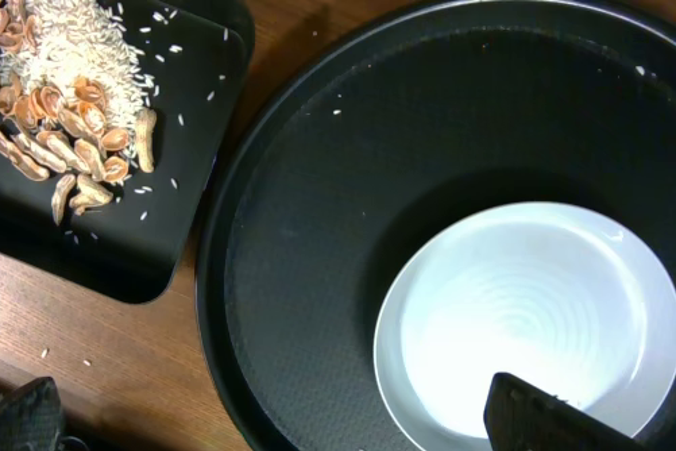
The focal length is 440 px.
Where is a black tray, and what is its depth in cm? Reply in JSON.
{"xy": [499, 103], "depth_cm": 26.8}
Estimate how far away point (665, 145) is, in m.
0.266
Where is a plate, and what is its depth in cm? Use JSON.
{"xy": [533, 296], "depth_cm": 28.7}
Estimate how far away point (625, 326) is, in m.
0.288
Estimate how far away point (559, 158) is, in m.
0.272
